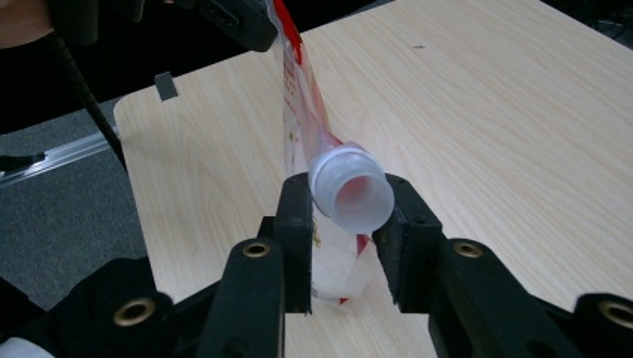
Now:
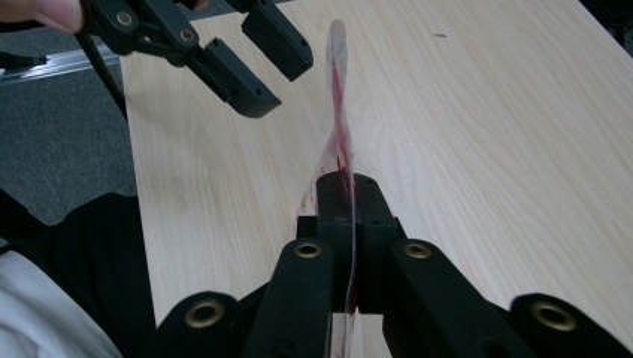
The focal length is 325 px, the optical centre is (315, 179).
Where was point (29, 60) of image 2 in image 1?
[27, 159]
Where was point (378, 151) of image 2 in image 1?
[385, 158]
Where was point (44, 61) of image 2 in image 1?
[42, 158]
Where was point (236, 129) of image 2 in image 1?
[239, 162]
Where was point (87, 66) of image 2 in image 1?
[84, 154]
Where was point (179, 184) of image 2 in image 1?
[188, 225]
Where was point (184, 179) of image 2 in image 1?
[192, 220]
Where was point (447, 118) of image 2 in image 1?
[445, 116]
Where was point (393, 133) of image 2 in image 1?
[396, 138]
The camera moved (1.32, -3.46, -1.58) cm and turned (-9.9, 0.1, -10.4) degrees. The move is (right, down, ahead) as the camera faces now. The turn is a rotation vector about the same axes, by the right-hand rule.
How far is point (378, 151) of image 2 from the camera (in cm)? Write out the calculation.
Match in image 1: (385, 158)
Lens distortion: small
Without the rotation = (385, 158) rotated by (9.9, -0.1, 10.4) degrees = (394, 114)
Shift in y = 114 − 151 = -37 px
Pixels from centre = 114 − 179 = -65 px
Depth = (focal length × move down − pixels from centre × move ahead) / shift = (325 × (-3.46) − (-65) × (-1.58)) / (-37) = (-1124.5 − 102.7) / (-37) = -1227.2 / (-37) = 33.2 cm
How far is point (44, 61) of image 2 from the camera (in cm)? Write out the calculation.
Match in image 1: (42, 158)
Lens distortion: small
Without the rotation = (42, 158) rotated by (9.9, -0.1, 10.4) degrees = (44, 49)
Shift in y = 49 − 61 = -12 px
Pixels from centre = 49 − 179 = -130 px
Depth = (focal length × move down − pixels from centre × move ahead) / shift = (325 × (-3.46) − (-130) × (-1.58)) / (-12) = (-1124.5 − 205.4) / (-12) = -1329.9 / (-12) = 110.8 cm
